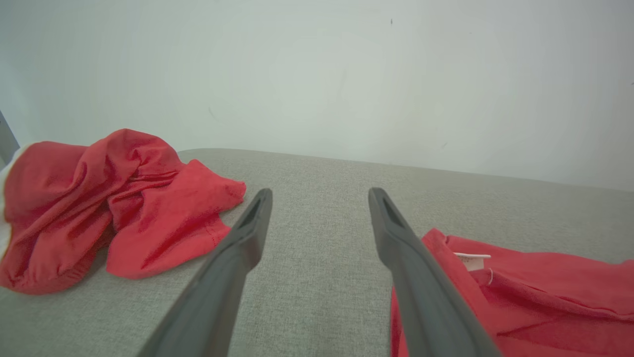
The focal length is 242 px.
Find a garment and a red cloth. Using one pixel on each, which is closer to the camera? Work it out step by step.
Garment: at (520, 298), depth ≈ 18.8 cm
Red cloth: at (123, 208), depth ≈ 22.3 cm
Compare the depths: 18.8 < 22.3
Closer: garment
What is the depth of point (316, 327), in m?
0.187
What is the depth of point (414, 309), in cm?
6.9
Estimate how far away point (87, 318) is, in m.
0.182
